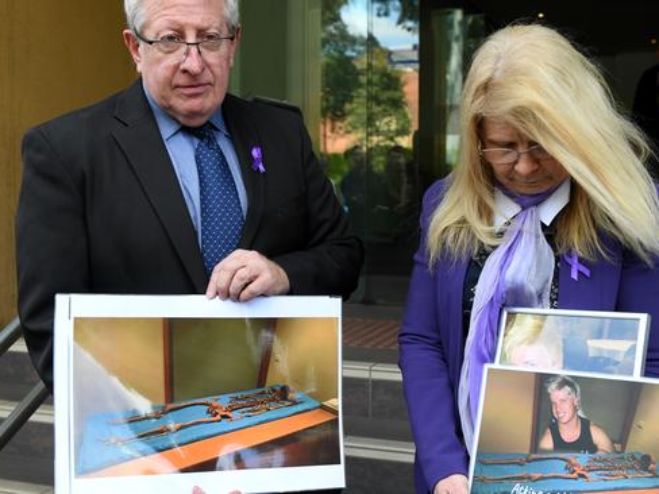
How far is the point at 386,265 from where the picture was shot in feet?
21.5

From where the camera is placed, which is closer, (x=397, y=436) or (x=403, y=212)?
(x=397, y=436)

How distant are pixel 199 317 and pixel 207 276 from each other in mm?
193

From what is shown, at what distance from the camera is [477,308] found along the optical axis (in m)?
1.53

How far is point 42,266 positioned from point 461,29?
6388 mm

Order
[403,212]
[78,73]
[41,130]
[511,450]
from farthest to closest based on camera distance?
1. [403,212]
2. [78,73]
3. [41,130]
4. [511,450]

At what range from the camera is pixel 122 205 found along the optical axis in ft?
5.44

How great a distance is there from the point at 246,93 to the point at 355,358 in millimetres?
2840

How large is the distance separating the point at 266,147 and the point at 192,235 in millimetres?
287

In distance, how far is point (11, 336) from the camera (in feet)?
9.22

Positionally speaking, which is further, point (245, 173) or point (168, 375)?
point (245, 173)

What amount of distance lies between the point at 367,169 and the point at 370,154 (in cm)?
12

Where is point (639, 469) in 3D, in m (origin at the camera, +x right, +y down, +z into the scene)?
(0.48, 0.34, 1.29)

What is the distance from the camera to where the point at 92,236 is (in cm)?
165

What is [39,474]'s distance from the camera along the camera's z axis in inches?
149

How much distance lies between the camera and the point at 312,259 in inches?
70.0

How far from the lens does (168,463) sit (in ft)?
4.74

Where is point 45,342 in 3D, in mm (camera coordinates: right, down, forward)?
(-534, 179, 1625)

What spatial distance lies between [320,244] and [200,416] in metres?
0.54

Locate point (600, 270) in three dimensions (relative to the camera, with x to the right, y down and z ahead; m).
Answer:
(0.49, 0.04, 1.53)

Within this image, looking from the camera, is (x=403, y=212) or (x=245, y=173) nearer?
(x=245, y=173)

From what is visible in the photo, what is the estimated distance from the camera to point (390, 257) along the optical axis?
6557 mm

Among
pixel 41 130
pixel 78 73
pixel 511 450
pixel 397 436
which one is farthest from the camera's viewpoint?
pixel 78 73
